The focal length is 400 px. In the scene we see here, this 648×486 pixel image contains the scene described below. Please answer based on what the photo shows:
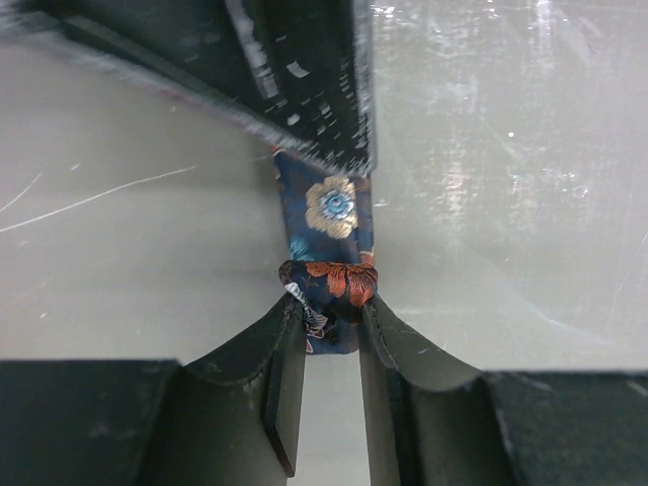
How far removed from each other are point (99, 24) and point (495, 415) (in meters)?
0.088

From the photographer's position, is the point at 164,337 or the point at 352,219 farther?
the point at 164,337

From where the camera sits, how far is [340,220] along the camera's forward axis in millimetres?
156

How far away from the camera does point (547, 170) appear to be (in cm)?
15.8

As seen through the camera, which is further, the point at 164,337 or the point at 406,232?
the point at 164,337

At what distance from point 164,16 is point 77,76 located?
11.7 cm

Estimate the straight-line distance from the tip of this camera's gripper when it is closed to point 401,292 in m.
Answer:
0.041

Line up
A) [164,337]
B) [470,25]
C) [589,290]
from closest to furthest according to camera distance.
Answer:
[470,25]
[589,290]
[164,337]

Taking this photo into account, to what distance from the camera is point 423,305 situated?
17.7 centimetres

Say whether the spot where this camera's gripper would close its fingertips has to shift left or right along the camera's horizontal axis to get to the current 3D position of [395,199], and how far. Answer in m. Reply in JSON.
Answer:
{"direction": "right", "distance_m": 0.027}

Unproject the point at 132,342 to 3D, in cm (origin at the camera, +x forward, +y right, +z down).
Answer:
(19.4, -9.7, 4.9)

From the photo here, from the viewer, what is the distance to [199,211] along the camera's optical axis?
175 millimetres

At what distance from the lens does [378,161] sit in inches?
6.42

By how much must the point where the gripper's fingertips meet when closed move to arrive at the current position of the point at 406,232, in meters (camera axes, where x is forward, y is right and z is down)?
(0.020, 0.032, -0.024)

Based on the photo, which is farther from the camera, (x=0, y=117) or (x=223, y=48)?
(x=0, y=117)

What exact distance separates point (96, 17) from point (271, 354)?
0.238 feet

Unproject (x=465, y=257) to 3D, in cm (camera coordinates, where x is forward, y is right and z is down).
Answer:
(17.0, 5.8, 0.6)

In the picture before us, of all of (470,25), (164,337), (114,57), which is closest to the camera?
(114,57)

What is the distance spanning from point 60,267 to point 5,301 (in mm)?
37

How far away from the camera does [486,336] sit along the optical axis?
0.178 m

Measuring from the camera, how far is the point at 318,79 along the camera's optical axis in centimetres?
9.4

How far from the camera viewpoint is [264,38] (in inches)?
3.36

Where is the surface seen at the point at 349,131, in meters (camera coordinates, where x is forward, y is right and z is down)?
(0.105, 0.005, -0.030)

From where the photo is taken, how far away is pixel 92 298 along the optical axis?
0.623 ft

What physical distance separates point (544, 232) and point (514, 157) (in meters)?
0.034

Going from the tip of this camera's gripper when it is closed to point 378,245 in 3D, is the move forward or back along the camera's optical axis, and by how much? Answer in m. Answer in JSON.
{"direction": "forward", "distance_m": 0.023}
